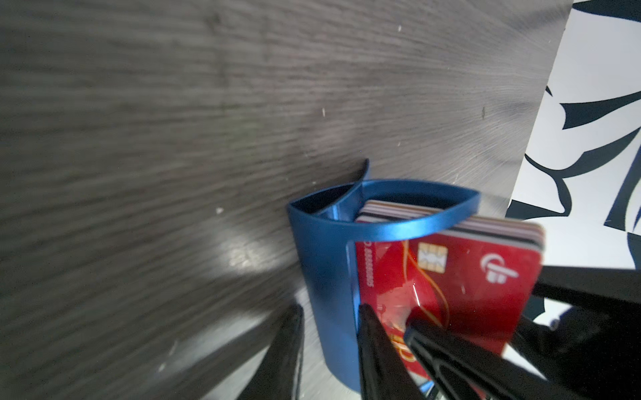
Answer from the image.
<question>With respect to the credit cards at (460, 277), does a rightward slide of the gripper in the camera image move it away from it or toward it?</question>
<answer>toward it</answer>
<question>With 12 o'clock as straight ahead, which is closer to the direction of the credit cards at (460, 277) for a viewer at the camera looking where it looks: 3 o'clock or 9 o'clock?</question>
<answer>3 o'clock</answer>
